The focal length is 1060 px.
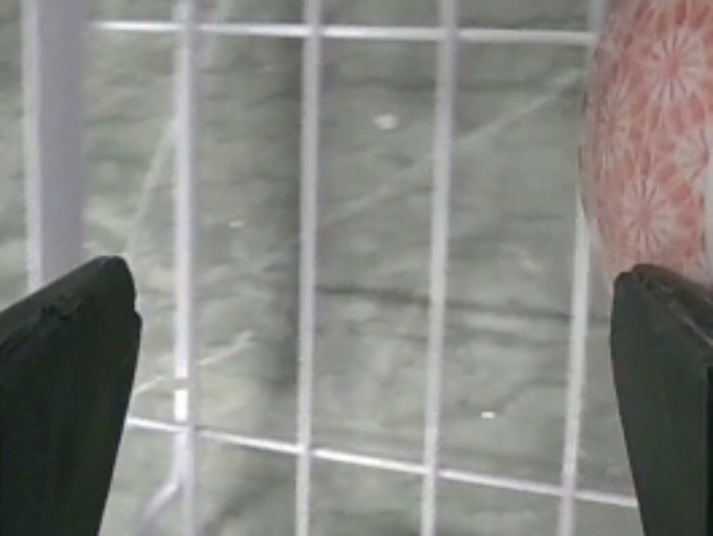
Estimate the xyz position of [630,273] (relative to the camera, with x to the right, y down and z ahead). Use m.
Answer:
(0.036, 0.001, 0.137)

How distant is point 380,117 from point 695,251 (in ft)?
0.404

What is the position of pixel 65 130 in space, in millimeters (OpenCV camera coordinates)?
(-59, -28, 217)

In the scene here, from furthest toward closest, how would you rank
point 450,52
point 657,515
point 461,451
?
1. point 461,451
2. point 450,52
3. point 657,515

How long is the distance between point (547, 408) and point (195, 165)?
0.104m

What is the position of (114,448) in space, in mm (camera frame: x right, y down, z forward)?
(-32, 24, 146)

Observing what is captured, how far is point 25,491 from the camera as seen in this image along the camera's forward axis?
0.113m

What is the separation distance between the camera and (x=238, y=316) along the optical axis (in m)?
0.271

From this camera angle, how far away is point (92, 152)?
10.83 inches

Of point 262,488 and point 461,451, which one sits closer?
point 461,451

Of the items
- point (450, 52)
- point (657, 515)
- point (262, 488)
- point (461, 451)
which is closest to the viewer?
point (657, 515)

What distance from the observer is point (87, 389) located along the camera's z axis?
13.3cm

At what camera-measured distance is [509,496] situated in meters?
0.257

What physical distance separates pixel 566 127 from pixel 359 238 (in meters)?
0.057

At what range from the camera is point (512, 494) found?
256 mm

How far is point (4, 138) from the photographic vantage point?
284 mm

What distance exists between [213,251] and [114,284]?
12.4 centimetres

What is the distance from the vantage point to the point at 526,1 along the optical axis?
226 millimetres

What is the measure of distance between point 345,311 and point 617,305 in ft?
0.391

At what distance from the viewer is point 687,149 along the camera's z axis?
13.0 cm

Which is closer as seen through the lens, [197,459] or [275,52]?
[275,52]

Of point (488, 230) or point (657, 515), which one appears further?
point (488, 230)

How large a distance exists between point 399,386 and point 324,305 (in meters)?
0.027
